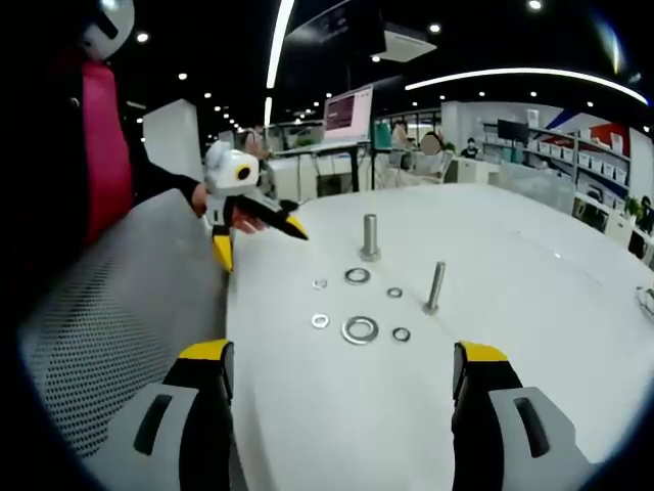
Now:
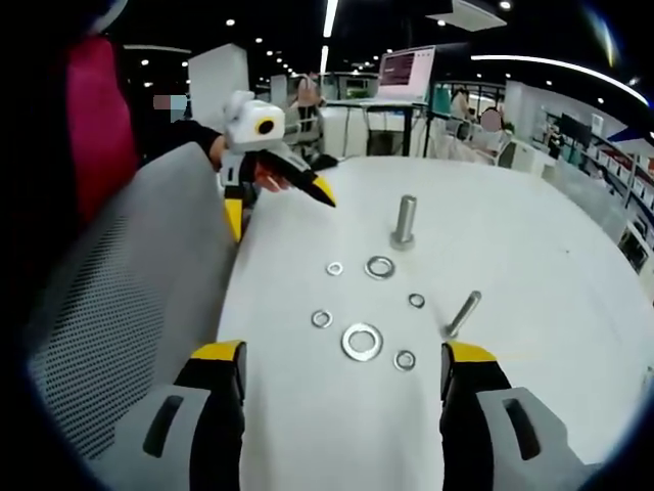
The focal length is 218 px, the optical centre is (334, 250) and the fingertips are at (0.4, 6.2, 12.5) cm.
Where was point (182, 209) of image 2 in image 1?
[175, 245]
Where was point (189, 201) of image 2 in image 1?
[178, 240]
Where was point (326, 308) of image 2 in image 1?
[321, 313]
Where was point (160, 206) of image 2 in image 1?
[157, 240]
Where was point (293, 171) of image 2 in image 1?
[268, 212]
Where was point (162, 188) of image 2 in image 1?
[157, 225]
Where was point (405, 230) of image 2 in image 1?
[371, 243]
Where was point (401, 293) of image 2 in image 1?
[380, 290]
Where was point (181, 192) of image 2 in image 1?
[172, 231]
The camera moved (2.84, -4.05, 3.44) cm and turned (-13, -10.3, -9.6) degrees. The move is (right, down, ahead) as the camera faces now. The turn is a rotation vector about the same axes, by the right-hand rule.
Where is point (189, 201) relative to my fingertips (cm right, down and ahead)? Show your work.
In image 1: (178, 240)
Lens distortion: significant, but it mostly cancels in the depth
Without the rotation = (178, 240) rotated by (13, 10.3, 9.6) degrees = (233, 171)
Disparity in x = 233 − 189 = 44 px
Pixels from centre = 233 − 334 = -101 px
Depth = (focal length × move right − pixels from centre × move ahead) / disparity = (218 × 2.84 − (-101) × 3.44) / 44 = (619.12 − (-347.44)) / 44 = 966.56 / 44 = 22.0 cm
Right of the camera ≈ -17.8 cm
Down from the camera ≈ -6.1 cm
From the fingertips = (right, down, depth) − fingertips = (-17.8, -6.1, 22.0) − (0.4, 6.2, 12.5) = (-18.2, -12.3, 9.5) cm
If I closed now, would that point be between the fingertips? no
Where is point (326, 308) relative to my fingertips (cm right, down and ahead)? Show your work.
In image 1: (321, 313)
Lens distortion: small
Without the rotation = (321, 313) rotated by (13, 10.3, 9.6) degrees = (354, 262)
Disparity in y = 262 − 308 = -46 px
Pixels from centre = 262 − 250 = 12 px
Depth = (focal length × move down − pixels from centre × move ahead) / disparity = (218 × (-4.05) − 12 × 3.44) / (-46) = (-882.9 − 41.28) / (-46) = -924.18 / (-46) = 20.1 cm
Right of the camera ≈ -0.7 cm
Down from the camera ≈ 5.5 cm
From the fingertips = (right, down, depth) − fingertips = (-0.7, 5.5, 20.1) − (0.4, 6.2, 12.5) = (-1.1, -0.7, 7.6) cm
If I closed now, would that point be between the fingertips? no
